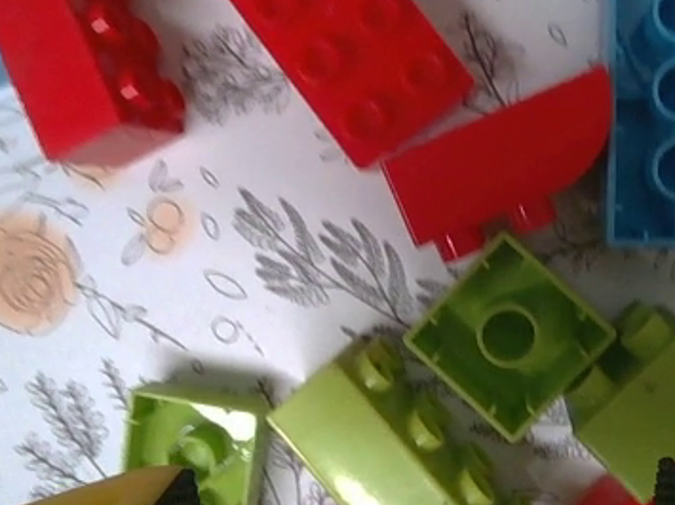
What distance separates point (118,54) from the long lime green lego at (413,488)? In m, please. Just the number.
0.112
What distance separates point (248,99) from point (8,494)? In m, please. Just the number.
0.121
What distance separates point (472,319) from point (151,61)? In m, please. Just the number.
0.098
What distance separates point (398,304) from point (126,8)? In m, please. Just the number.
0.096
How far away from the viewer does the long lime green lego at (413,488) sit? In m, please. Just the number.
0.149
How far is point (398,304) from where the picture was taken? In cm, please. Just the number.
17.9
